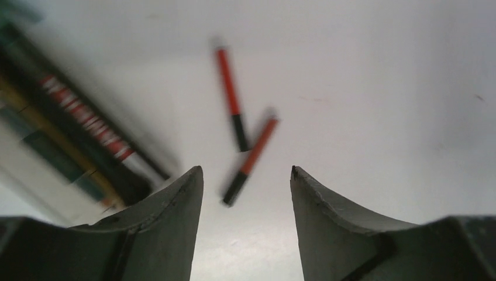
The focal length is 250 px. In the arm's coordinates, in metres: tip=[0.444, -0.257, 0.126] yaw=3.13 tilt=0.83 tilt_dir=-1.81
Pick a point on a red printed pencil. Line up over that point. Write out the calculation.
Red printed pencil: at (245, 170)
Where the gripper would land: (221, 149)
Offset right in the picture ≈ 0.023 m
Offset up in the picture ≈ -0.021 m
Picture right, in the arm's axes = (cos(yaw), sin(yaw)) = (cos(3.13), sin(3.13)) = (-1.000, 0.012)
Picture up, in the arm's axes = (-sin(yaw), cos(yaw)) = (-0.012, -1.000)
Move = offset right * picture right + offset up * picture up = 0.023 * (-1.000, 0.012) + (-0.021) * (-0.012, -1.000) = (-0.023, 0.021) m
Goal = tip + move = (0.444, -0.257) + (-0.023, 0.021) = (0.421, -0.236) m
Length of the move = sqrt((-0.023)^2 + 0.021^2) = 0.031 m
Lined up to begin with (within 0.02 m)? 0.031 >= 0.02, so no
